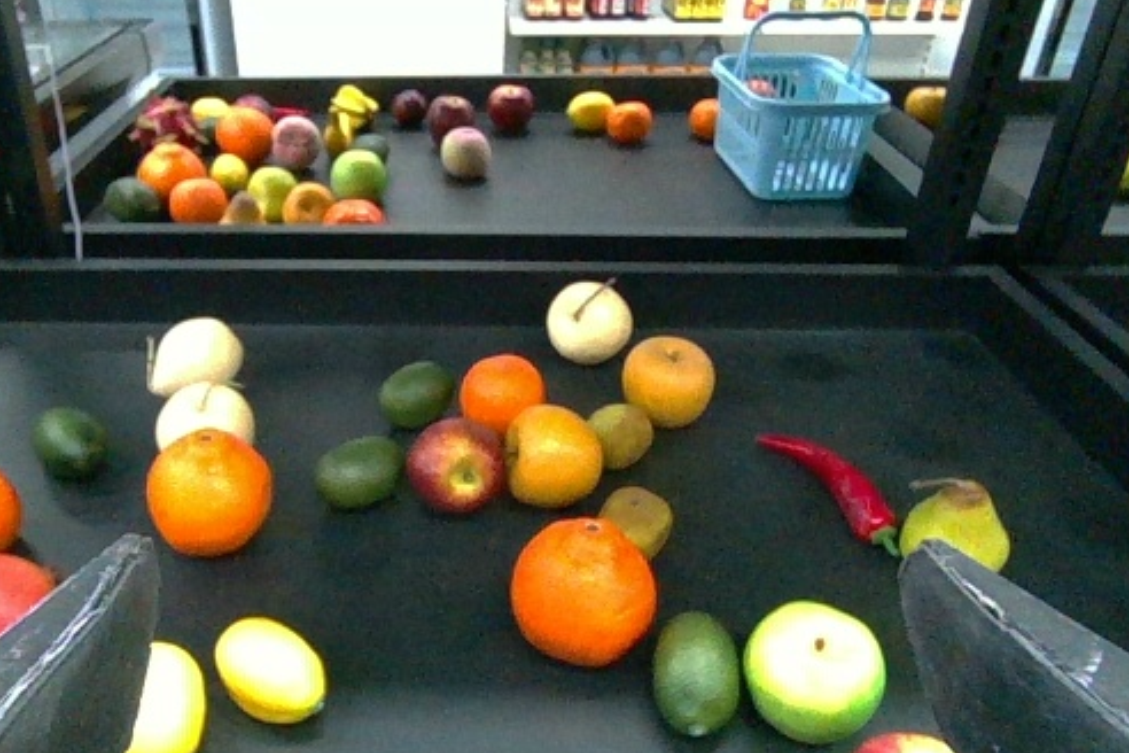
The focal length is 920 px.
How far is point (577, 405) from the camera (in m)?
0.91
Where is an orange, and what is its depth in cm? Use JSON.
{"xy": [581, 586], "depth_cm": 59.2}
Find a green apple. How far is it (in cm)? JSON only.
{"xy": [811, 660], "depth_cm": 56.0}
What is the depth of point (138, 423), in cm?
88.0
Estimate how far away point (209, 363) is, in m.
0.88
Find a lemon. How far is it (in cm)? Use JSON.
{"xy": [271, 671], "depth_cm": 57.1}
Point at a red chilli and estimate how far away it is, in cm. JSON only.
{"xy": [868, 515], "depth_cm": 72.4}
